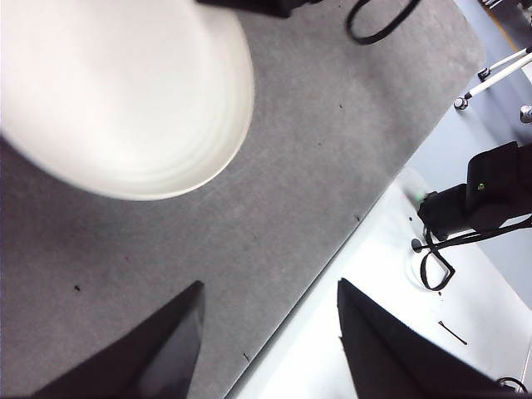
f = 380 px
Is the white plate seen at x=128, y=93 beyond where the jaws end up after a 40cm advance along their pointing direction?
No.
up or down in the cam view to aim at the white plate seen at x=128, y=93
up
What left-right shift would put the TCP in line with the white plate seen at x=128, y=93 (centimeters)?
left: 11.2
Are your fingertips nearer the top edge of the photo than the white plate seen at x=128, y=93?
No.
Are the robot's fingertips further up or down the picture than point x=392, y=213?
Down.
